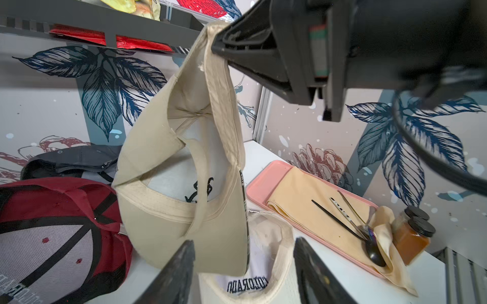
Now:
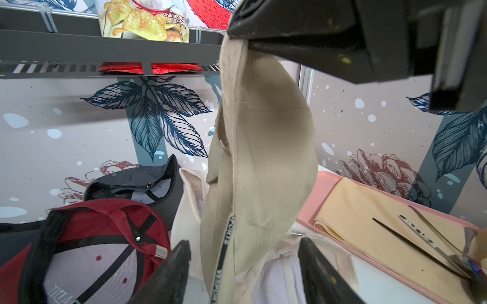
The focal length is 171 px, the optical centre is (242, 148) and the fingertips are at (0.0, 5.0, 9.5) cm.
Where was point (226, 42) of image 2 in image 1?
[209, 51]
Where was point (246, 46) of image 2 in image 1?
[226, 64]
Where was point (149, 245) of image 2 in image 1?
[111, 223]
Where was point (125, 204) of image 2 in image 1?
[84, 183]
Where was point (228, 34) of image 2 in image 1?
[211, 49]
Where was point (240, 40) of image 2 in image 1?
[222, 58]
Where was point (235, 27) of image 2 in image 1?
[219, 50]
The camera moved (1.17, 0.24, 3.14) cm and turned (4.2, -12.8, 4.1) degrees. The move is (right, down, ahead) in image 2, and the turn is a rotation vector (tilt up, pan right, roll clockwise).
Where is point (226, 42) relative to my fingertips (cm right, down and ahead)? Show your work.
In image 1: (209, 51)
Lens distortion: small
Corrected for the turn = (209, 51) rotated by (-4.2, 12.8, -4.1) degrees = (242, 70)
Disparity in y = 70 - 42 = 28 px
Pixels from centre = 70 - 148 = -78 px
Depth = (focal length · move down - pixels from centre · move ahead) / disparity = (171 · 0.24 - (-78) · 3.14) / 28 = (41.04 - (-244.92)) / 28 = 285.96 / 28 = 10.2 cm
Right of the camera ≈ -1.0 cm
Down from the camera ≈ -6.0 cm
Offset = (right, down, depth) - fingertips = (-1.0, -6.0, 10.2) - (0.0, 5.0, 9.5) = (-1.0, -11.0, 0.7) cm
Between the fingers? no
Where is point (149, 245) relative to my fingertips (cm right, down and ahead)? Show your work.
In image 1: (111, 223)
Lens distortion: small
Corrected for the turn = (111, 223) rotated by (-4.2, 12.8, -4.1) degrees = (166, 235)
Disparity in x = 166 - 149 = 17 px
Pixels from centre = 166 - 242 = -76 px
Depth = (focal length · move right - pixels from centre · move ahead) / disparity = (171 · 1.17 - (-76) · 3.14) / 17 = (200.07 - (-238.64)) / 17 = 438.71 / 17 = 25.8 cm
Right of the camera ≈ -14.0 cm
Down from the camera ≈ 13.6 cm
Offset = (right, down, depth) - fingertips = (-14.0, 13.6, 25.8) - (0.0, 5.0, 9.5) = (-14.0, 8.6, 16.3) cm
Between the fingers? no
